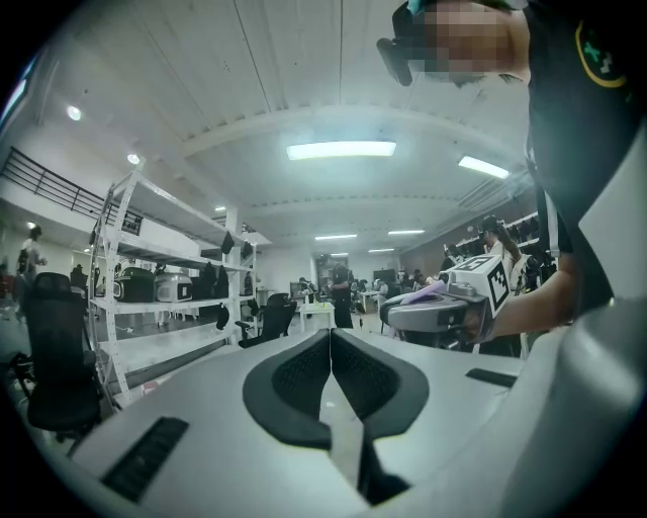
Q1. Report the depth value at the spot at (x=384, y=197).
A1. 3.09 metres

Q2. what is distance between the spot at (x=291, y=238) and the spot at (x=294, y=231)
A2. 0.51 metres

Q3. Give the depth of the spot at (x=215, y=292) relative to the camera.
A3. 1.59 metres

Q4. Need to know the nearer one: the spot at (x=236, y=249) or the spot at (x=430, y=214).
A4. the spot at (x=236, y=249)

Q5. Between the spot at (x=451, y=205) and the spot at (x=294, y=231), which is nearer the lens?
A5. the spot at (x=451, y=205)

Q6. How far is the spot at (x=236, y=249) to the spot at (x=430, y=214)?
A6. 5.00 metres

Q7. In the actual world, the spot at (x=384, y=197) is how far from the spot at (x=215, y=292)?
A7. 3.49 metres

